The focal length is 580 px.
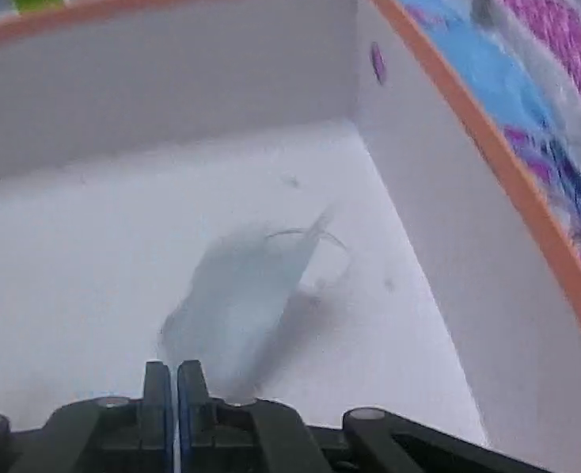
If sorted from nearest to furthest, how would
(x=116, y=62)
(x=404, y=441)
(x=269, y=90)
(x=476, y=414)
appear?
(x=404, y=441) < (x=476, y=414) < (x=116, y=62) < (x=269, y=90)

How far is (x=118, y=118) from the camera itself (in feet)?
1.16

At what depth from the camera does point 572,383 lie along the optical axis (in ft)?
0.59

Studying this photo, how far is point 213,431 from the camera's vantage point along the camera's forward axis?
0.318 ft

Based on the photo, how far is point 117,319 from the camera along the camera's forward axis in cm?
30.1

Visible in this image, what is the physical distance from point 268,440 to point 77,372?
0.23m

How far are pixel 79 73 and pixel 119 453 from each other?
0.930ft

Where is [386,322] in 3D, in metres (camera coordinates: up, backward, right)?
(-0.043, -0.299, 0.050)

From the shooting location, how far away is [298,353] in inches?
11.39

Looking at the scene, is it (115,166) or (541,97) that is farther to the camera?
(541,97)

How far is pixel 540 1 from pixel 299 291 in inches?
15.26

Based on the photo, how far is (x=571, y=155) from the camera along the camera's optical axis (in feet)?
1.18

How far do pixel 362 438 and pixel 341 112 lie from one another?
323 millimetres

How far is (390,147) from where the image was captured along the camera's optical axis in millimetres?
336

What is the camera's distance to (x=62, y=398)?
0.885ft

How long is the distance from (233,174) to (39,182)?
0.426 ft

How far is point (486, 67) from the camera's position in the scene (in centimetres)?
43.8

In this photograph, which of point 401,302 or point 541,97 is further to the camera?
point 541,97

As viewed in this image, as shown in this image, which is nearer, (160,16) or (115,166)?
(160,16)

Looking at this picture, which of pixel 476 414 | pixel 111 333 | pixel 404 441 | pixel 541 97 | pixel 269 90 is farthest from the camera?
pixel 541 97

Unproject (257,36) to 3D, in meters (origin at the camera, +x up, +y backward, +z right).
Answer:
(0.117, -0.333, -0.016)

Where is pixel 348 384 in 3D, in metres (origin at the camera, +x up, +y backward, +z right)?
(-0.071, -0.278, 0.030)

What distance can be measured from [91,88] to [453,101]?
0.21 metres
